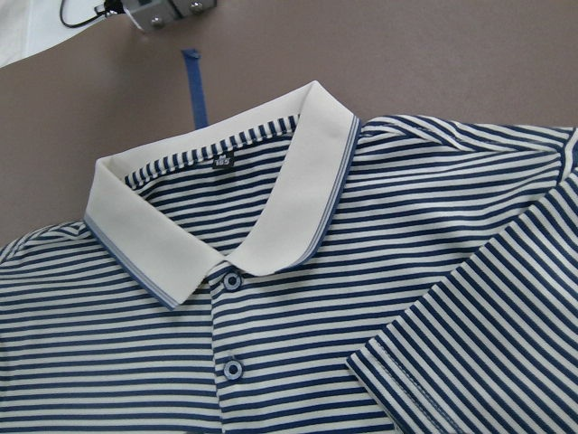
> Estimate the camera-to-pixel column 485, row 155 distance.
Roughly 23.8 centimetres.
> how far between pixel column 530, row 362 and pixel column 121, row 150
Roughly 28.6 centimetres.
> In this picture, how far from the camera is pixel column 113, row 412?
Roughly 24.5 centimetres.
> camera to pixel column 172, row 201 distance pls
Roughly 27.8 centimetres.
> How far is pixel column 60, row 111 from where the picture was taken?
Roughly 32.9 centimetres.
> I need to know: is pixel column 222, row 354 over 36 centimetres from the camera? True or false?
False.
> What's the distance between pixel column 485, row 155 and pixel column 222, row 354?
Roughly 18.7 centimetres.
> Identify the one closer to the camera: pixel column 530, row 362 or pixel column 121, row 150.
Pixel column 530, row 362.
